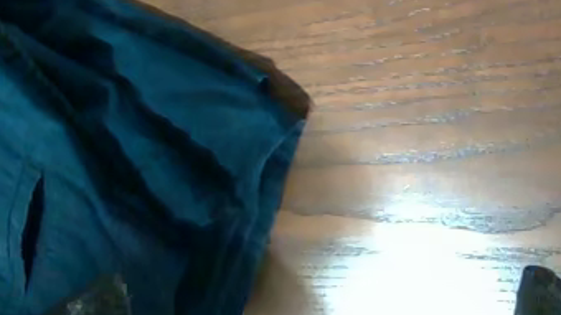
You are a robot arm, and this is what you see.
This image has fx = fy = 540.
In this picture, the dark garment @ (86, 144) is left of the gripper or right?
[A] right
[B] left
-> B
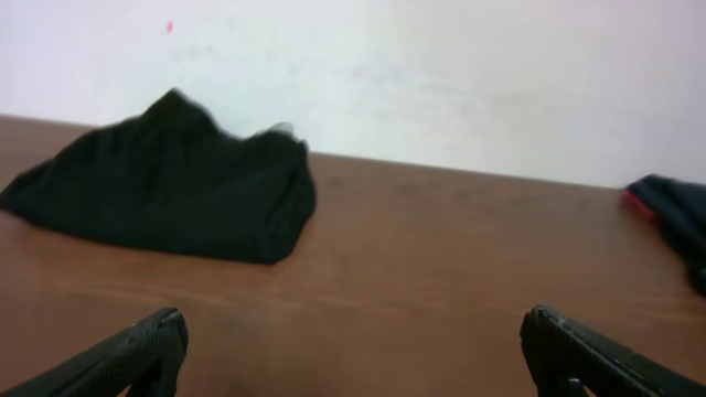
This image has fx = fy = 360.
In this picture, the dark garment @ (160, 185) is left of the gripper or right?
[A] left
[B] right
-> A
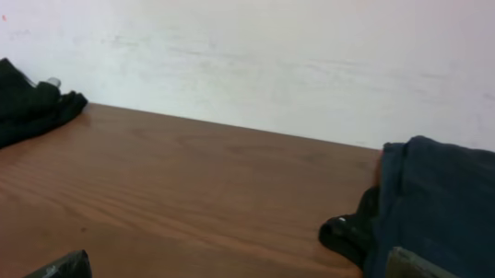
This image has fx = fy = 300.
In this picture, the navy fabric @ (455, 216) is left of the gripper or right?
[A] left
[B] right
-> B
